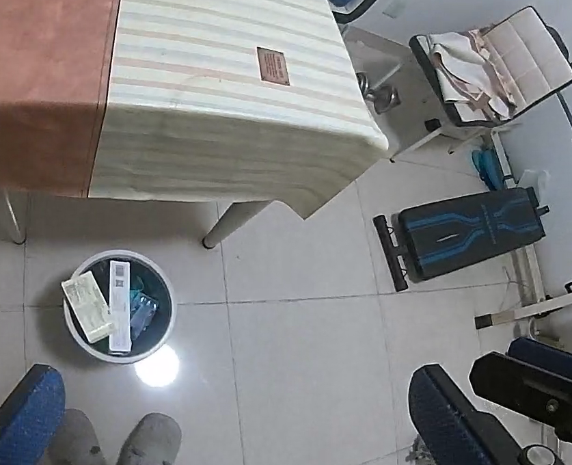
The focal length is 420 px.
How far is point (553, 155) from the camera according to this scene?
6.393ft

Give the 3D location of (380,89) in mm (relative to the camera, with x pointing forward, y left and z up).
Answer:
(1864, -452, 666)

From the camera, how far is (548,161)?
6.490 ft

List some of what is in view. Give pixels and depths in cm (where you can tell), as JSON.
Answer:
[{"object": "bench", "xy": [470, 233], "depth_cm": 170.4}, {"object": "glossy floor tiles", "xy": [156, 367]}, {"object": "trash bin", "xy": [119, 308], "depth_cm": 84.4}]

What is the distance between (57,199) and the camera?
1.094 meters

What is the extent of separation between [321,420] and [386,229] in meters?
0.770

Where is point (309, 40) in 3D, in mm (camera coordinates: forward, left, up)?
(718, -51, 353)

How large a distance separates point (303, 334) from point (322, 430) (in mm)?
324

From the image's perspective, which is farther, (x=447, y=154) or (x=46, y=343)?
(x=447, y=154)

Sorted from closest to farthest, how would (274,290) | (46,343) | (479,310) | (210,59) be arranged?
(210,59), (46,343), (274,290), (479,310)

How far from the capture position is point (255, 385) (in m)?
1.193

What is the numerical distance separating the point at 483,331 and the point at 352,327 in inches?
31.04

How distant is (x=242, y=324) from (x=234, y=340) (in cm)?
5.7

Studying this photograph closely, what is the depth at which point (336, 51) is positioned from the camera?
0.743 meters

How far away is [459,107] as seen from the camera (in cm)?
150.7

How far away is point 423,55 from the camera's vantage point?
1.552 m

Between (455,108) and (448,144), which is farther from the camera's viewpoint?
(448,144)

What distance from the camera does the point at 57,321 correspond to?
38.78 inches
